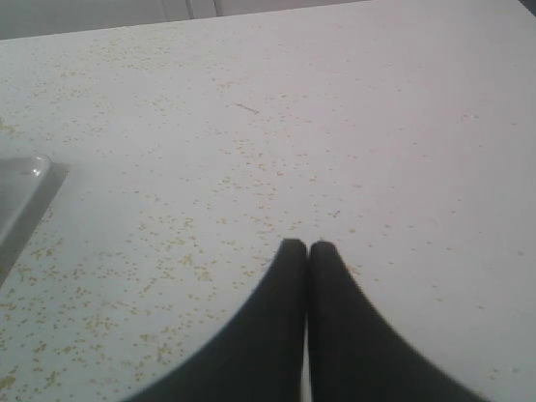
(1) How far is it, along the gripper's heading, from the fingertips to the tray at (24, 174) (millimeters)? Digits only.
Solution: 286
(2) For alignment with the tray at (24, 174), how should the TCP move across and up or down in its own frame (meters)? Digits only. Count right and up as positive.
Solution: -0.24, -0.09
